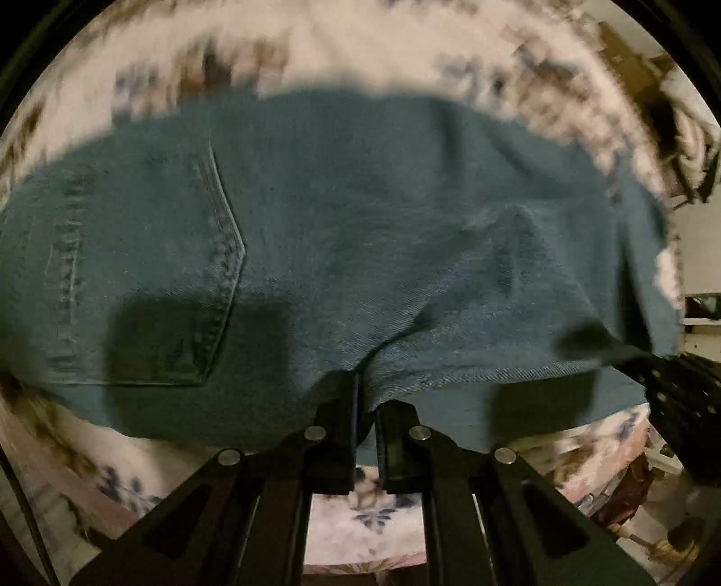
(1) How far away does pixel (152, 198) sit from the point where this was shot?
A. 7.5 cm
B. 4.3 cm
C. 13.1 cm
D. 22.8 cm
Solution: C. 13.1 cm
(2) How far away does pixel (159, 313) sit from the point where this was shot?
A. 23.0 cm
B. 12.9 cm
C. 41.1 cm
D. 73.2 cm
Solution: B. 12.9 cm
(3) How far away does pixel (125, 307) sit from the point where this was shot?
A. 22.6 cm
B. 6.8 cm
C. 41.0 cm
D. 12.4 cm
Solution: D. 12.4 cm
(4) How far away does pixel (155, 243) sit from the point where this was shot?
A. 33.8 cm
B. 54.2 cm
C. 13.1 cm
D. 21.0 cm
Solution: C. 13.1 cm
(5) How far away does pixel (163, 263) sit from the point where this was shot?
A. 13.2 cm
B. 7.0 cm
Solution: A. 13.2 cm
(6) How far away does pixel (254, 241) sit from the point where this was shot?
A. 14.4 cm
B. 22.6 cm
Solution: A. 14.4 cm
